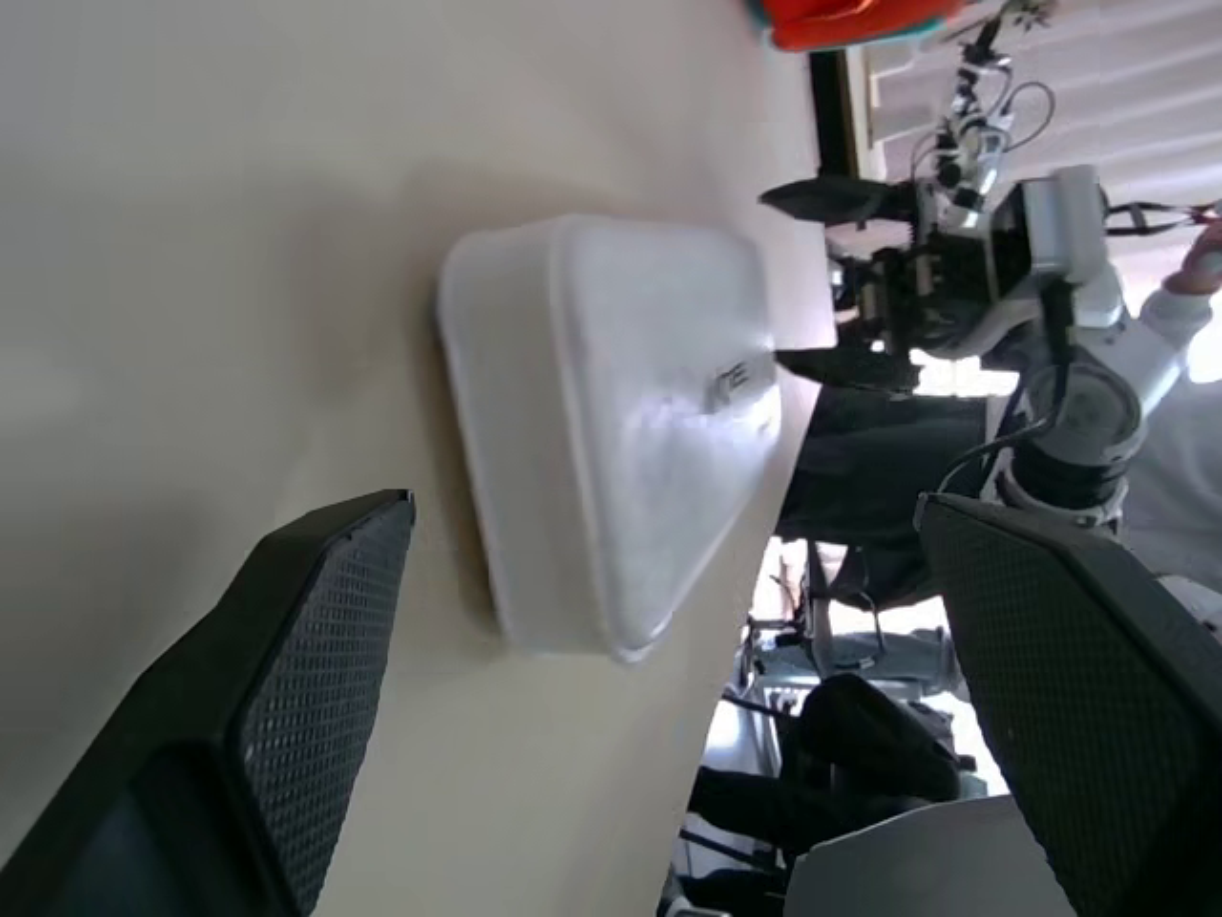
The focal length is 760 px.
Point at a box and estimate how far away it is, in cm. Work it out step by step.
Location: (611, 438)
Endpoints: (587, 216), (658, 638)
Span in the image = √((658 - 587)² + (638 - 216)²) = 428 px
Real span ≈ 8.5 cm
Depth = focal length × real span / span in the image = 760 × 8.5 / 428 = 15.1 cm
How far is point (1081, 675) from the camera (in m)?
0.07
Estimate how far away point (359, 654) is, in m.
0.08
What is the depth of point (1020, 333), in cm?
34.6
